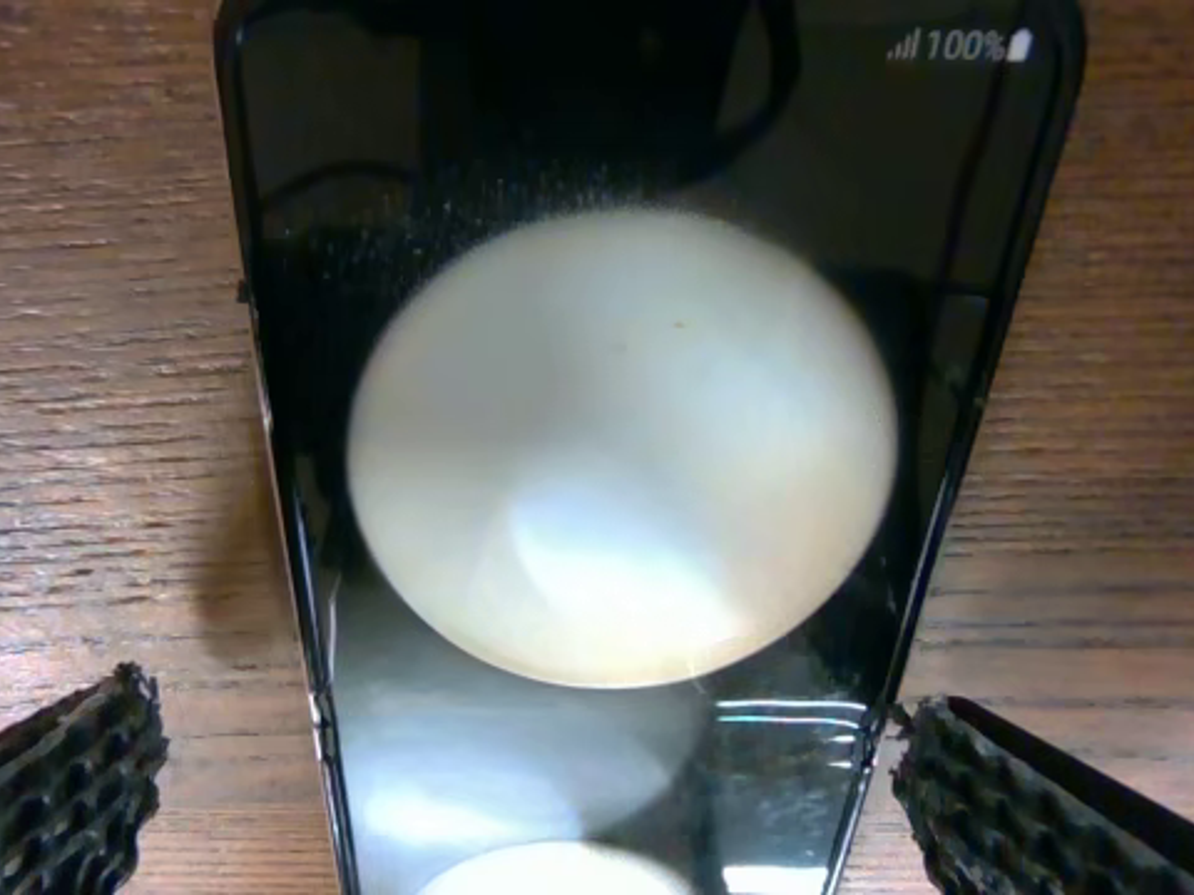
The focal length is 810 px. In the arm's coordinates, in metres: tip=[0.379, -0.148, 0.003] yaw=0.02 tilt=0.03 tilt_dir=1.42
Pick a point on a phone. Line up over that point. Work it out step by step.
Phone: pixel (837, 123)
Where the gripper would land: (542, 696)
Offset right in the picture: about 0.025 m
Offset up in the picture: about 0.067 m
Picture right, in the arm's axes = (cos(yaw), sin(yaw)) = (cos(0.02), sin(0.02)) = (1.000, 0.020)
Picture up, in the arm's axes = (-sin(yaw), cos(yaw)) = (-0.020, 1.000)
Move = offset right * picture right + offset up * picture up = 0.025 * (1.000, 0.020) + 0.067 * (-0.020, 1.000) = (0.024, 0.068) m
Target = tip + move = (0.379, -0.148) + (0.024, 0.068) = (0.403, -0.080) m
Length of the move = sqrt(0.024^2 + 0.068^2) = 0.072 m
Lined up before moving (within 0.02 m)? 0.072 >= 0.02, so no
